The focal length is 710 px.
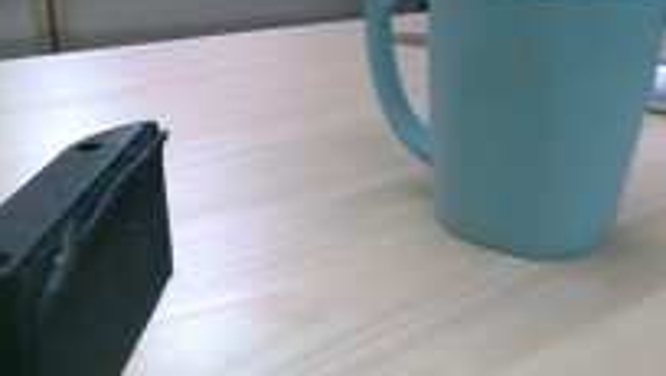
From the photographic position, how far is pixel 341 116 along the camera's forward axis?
1.305 ft

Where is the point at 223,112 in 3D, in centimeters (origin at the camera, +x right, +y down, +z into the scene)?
(-6.1, -4.3, 39.7)

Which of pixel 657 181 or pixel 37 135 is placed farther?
pixel 37 135

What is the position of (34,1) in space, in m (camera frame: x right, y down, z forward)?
(-0.571, -0.358, 1.349)

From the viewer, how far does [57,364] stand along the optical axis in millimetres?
71

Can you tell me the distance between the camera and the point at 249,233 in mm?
275

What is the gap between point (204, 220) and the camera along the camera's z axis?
285 millimetres

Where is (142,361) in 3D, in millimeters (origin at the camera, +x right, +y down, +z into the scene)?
(-54, 48, 209)

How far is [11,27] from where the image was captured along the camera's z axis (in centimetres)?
134.8

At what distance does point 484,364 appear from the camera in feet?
0.686

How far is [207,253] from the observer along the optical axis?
261 millimetres

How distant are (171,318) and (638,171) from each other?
22.8 centimetres

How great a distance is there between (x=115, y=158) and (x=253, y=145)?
26.8cm

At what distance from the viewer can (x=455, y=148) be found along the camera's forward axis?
25.8 centimetres

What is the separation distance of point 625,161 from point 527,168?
40mm

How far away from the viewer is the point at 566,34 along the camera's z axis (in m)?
0.216

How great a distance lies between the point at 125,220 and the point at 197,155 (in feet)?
0.851

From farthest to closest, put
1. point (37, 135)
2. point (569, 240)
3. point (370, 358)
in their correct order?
1. point (37, 135)
2. point (569, 240)
3. point (370, 358)

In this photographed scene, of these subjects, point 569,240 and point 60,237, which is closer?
point 60,237

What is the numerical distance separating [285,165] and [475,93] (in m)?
0.120

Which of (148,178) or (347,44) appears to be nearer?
(148,178)

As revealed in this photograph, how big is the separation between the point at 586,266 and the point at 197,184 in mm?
164

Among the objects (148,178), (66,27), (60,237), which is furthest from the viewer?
(66,27)
